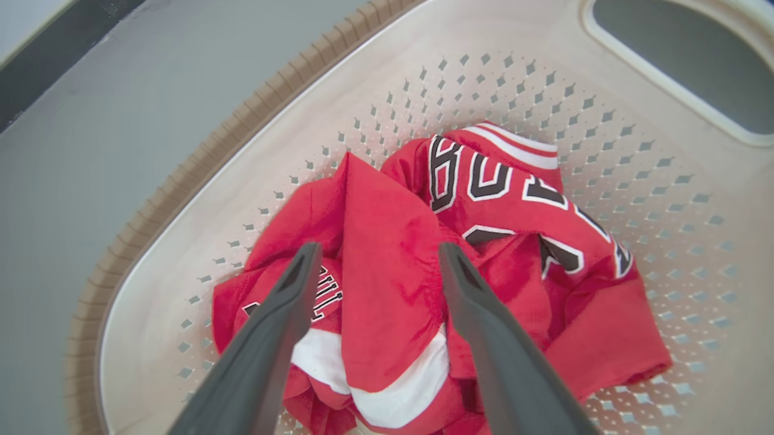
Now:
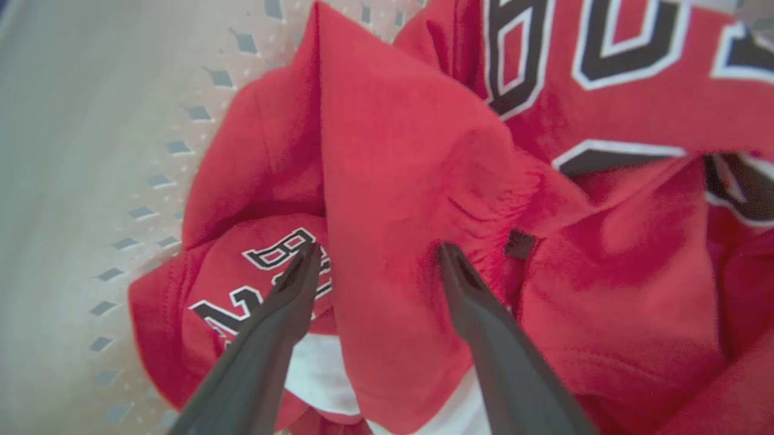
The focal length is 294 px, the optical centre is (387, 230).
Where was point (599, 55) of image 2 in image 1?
[478, 186]
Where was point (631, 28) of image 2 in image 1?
[490, 175]
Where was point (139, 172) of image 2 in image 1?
[241, 222]
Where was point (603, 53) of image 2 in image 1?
[479, 185]
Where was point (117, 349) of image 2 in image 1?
[193, 330]
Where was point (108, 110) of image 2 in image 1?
[244, 190]
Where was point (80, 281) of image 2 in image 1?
[190, 280]
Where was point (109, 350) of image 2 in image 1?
[189, 329]
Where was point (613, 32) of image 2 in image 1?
[483, 176]
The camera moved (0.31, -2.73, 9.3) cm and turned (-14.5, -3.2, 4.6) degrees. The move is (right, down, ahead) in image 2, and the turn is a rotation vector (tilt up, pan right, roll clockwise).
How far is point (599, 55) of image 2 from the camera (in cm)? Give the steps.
Match in image 1: (478, 186)
Lens distortion: too large to triangulate
Depth by eye ~ 8.4 cm
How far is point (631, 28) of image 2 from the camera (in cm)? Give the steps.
Match in image 1: (490, 175)
Lens distortion: too large to triangulate
Depth by eye ~ 7.6 cm
